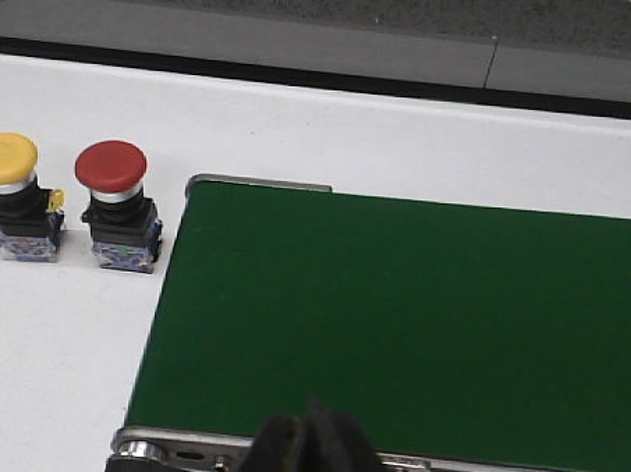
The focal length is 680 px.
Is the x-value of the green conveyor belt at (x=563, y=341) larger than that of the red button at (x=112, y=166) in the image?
yes
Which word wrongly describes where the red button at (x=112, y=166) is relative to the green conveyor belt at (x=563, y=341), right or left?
right
